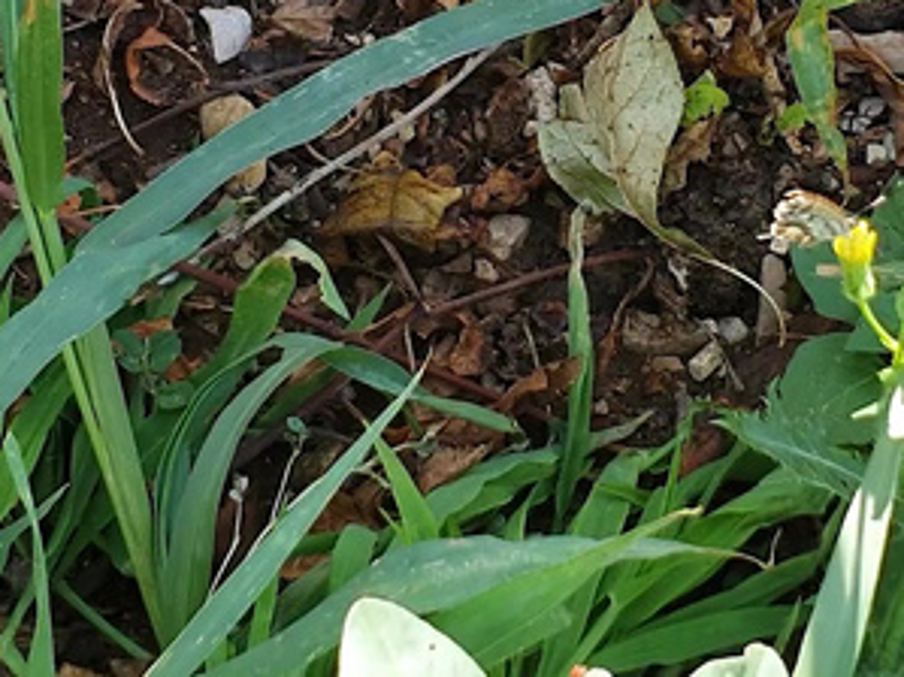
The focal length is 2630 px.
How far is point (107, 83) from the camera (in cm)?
83.2
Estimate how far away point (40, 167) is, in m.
0.683
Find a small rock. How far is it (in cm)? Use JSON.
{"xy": [890, 49], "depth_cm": 85.1}
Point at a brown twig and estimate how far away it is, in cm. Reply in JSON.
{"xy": [191, 107], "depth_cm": 82.9}
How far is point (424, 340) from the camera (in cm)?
80.0
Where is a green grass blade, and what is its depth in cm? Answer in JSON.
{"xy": [343, 95], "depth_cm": 69.5}
